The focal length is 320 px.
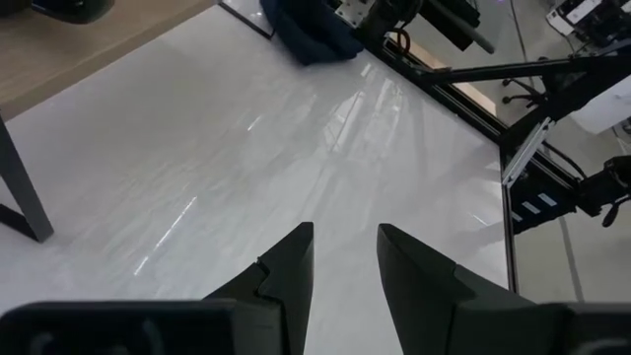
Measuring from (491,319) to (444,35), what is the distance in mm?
959

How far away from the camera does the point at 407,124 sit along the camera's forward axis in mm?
562

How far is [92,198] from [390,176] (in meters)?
0.364

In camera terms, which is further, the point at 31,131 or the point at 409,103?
the point at 409,103

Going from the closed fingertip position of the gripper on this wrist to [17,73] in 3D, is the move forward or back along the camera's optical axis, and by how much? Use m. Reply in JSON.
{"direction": "forward", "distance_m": 0.041}

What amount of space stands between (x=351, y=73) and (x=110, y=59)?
1.418 ft

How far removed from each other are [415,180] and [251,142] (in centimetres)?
25.8

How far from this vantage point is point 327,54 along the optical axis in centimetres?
52.3

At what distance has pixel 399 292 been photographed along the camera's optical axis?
84 millimetres

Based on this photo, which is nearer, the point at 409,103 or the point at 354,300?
the point at 354,300

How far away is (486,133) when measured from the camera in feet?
2.206

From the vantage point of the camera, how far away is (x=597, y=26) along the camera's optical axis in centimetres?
385.0

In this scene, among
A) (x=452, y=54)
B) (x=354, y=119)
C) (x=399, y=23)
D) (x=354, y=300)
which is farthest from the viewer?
(x=452, y=54)

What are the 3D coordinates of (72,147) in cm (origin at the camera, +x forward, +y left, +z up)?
(29.2, 22.7, 3.1)

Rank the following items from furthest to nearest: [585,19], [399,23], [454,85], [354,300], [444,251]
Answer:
[585,19] > [454,85] > [399,23] > [444,251] > [354,300]

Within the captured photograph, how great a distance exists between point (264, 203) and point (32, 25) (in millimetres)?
235

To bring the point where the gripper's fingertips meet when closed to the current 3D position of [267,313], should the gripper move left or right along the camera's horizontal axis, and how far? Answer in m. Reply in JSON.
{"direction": "left", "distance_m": 0.018}

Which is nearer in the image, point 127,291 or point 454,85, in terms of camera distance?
point 127,291

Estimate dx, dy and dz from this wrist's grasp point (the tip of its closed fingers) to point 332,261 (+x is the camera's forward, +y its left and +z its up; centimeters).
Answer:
(24.8, -0.6, -7.2)

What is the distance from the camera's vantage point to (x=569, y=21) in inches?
164.81

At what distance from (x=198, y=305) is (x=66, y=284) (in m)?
0.281

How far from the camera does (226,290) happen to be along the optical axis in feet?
0.204

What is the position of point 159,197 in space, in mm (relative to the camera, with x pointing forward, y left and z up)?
(305, 153, -16)

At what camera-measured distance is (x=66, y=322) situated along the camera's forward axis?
35 mm

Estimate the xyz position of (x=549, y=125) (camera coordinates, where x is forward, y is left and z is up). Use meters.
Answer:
(0.612, -0.448, 0.106)

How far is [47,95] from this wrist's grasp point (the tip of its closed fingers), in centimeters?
16.9

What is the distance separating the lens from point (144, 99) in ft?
1.149
